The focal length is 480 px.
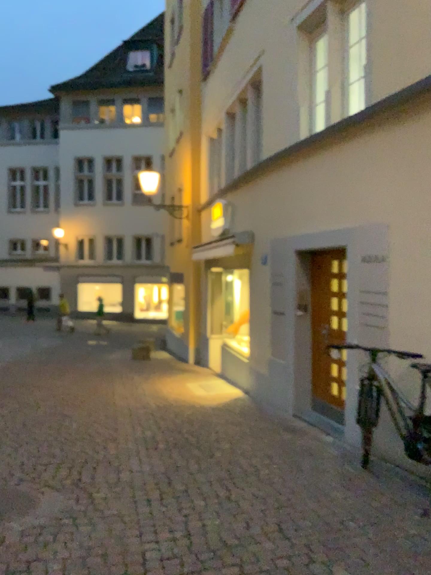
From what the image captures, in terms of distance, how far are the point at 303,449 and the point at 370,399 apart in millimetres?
964

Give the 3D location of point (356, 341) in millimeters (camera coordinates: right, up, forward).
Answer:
(1407, -595, 4766)

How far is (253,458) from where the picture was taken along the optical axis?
4.42 metres

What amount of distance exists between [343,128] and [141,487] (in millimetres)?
3902

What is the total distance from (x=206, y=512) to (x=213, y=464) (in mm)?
942

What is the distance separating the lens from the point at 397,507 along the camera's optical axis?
3334mm

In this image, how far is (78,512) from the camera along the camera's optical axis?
10.8 ft

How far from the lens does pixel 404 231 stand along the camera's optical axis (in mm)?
4145

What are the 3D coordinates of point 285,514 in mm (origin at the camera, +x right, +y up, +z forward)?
(477, -1576, 3262)

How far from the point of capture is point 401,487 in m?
3.67

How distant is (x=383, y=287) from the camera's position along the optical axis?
444cm

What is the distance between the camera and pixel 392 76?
14.0ft

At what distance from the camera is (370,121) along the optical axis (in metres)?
4.59

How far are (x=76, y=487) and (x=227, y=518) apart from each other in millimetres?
1243

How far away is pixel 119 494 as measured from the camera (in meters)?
3.62

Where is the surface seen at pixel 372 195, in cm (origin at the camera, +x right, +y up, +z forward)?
(149, 81, 453)
